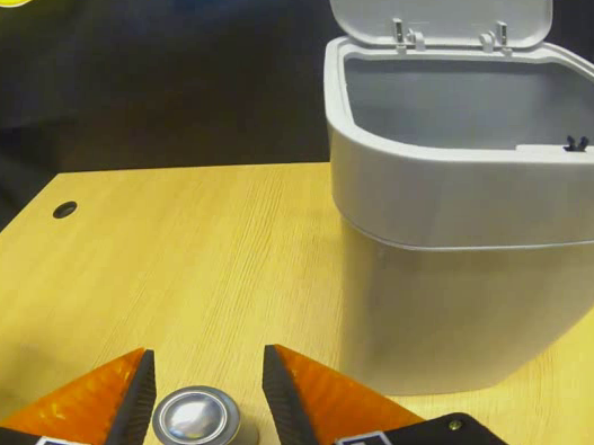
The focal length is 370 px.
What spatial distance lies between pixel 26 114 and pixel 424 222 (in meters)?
0.77

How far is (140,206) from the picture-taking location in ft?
1.96

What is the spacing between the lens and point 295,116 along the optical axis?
0.57 metres

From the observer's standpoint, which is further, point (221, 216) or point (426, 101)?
point (221, 216)

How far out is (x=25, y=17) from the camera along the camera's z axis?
15.81 inches

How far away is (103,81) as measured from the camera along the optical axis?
51.8cm

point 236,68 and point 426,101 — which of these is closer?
point 426,101

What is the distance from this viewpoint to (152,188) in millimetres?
635

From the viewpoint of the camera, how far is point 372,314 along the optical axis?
22.1 centimetres

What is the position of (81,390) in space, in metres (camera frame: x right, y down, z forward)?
(-0.065, 0.065, 0.091)

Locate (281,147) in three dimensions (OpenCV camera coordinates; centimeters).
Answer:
(-2.4, -14.7, 61.4)

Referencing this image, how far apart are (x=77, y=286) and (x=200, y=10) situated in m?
0.50

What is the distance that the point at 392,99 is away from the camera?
294 millimetres

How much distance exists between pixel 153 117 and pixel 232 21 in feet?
0.81

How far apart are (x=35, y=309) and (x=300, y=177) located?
48.8 centimetres

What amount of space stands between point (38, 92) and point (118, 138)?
203 mm

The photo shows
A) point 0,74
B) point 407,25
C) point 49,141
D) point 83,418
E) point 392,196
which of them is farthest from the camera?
point 49,141

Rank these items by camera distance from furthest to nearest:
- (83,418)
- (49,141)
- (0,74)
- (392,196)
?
1. (49,141)
2. (0,74)
3. (392,196)
4. (83,418)

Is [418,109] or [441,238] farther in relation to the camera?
[418,109]

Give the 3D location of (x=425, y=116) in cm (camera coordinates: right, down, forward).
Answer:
(12.3, -10.5, 30.6)

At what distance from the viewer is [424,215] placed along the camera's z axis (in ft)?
0.49

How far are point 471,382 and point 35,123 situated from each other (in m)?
0.86

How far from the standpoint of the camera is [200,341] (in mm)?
383
